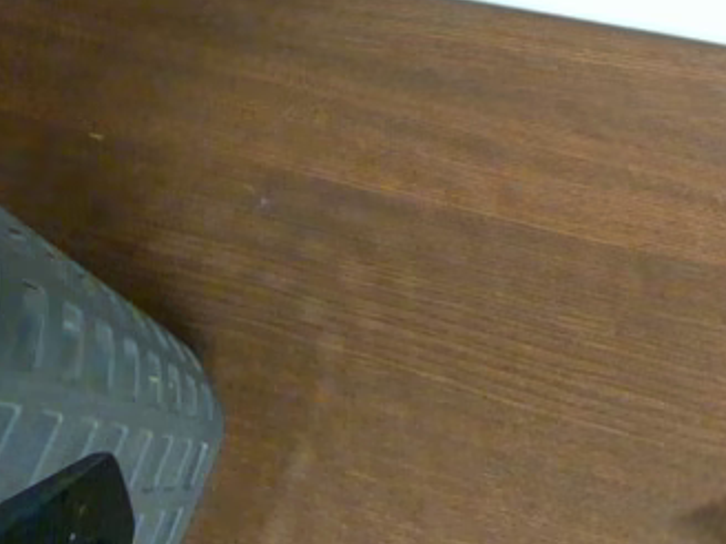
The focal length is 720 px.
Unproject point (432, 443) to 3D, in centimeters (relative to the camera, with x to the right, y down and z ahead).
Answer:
(3.9, 9.3, 39.5)

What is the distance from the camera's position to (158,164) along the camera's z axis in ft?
1.597

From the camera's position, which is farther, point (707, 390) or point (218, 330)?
point (218, 330)

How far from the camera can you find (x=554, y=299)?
0.402 metres

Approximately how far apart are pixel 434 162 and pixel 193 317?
171 mm

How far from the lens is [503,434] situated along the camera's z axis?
1.272 ft

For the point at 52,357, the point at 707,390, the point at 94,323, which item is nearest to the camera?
the point at 52,357

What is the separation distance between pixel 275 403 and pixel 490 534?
0.138m

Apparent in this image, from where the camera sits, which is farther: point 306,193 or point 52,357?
point 306,193

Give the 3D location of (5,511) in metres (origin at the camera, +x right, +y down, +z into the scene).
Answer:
(-0.037, 0.025, 0.084)

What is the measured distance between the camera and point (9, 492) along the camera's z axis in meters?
0.231

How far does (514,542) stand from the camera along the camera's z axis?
37.1 cm

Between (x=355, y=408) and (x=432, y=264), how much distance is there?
0.305ft

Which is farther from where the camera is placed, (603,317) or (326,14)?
(326,14)

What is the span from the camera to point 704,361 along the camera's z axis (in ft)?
1.224

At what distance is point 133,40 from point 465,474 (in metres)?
0.367

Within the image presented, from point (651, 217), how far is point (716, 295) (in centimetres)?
5.8

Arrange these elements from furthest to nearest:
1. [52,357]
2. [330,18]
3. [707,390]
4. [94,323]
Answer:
[330,18]
[707,390]
[94,323]
[52,357]

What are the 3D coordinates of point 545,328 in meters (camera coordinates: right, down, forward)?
(0.104, 0.032, 0.399)

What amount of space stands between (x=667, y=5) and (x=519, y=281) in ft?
0.643

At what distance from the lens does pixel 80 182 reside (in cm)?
49.5

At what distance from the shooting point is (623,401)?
37.7cm

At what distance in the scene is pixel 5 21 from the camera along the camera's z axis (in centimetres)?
55.1
